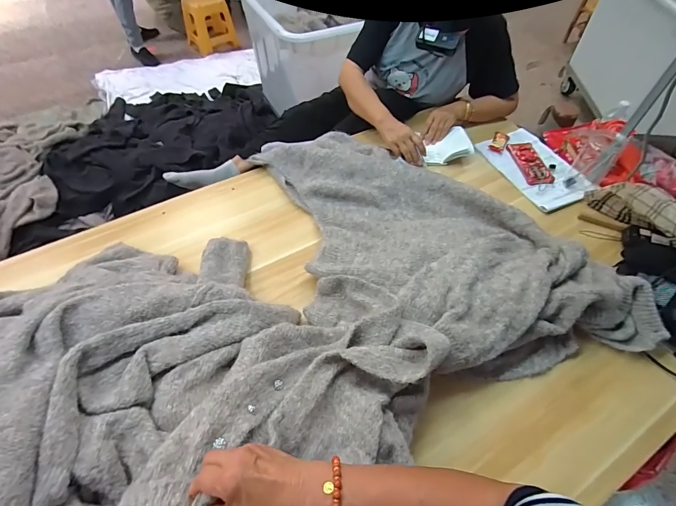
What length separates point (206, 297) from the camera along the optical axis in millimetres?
578

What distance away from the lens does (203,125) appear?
191.0cm

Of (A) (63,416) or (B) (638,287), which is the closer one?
(A) (63,416)

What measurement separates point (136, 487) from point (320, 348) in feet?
0.97

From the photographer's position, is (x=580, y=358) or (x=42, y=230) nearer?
(x=580, y=358)

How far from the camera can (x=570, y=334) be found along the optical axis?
684mm

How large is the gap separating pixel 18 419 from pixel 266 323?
32.8 centimetres

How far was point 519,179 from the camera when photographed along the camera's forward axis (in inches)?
37.89

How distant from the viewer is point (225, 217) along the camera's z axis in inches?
34.64

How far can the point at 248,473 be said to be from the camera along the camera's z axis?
0.33m

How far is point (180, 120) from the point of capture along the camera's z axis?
1986mm

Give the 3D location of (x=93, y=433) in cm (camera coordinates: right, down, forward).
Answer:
(-30.9, 22.9, 43.3)

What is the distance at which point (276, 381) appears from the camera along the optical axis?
50.2 cm

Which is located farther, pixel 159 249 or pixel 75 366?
pixel 159 249

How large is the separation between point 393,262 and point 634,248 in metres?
0.57

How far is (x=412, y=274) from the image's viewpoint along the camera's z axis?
0.70 m

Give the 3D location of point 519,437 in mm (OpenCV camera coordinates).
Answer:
(329, 335, 622)

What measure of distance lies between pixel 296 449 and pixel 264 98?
196.5 centimetres

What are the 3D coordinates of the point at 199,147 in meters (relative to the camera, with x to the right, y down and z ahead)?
(-0.755, -0.578, 1.868)

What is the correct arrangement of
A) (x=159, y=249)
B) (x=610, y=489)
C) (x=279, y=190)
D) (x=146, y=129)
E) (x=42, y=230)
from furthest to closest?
(x=146, y=129)
(x=42, y=230)
(x=279, y=190)
(x=159, y=249)
(x=610, y=489)

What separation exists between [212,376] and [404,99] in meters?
1.00

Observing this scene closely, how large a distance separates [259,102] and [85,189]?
39.50 inches

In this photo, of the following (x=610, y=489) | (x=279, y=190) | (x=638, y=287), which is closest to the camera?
(x=610, y=489)
